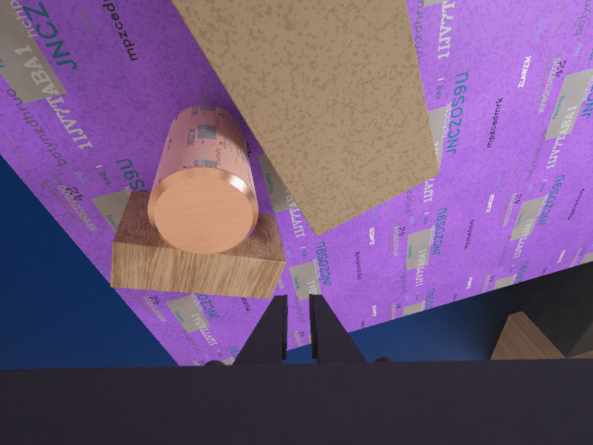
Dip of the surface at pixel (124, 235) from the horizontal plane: 90 deg
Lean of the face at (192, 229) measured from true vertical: 90 deg
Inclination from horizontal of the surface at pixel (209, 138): 90 deg
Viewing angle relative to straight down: 39 deg
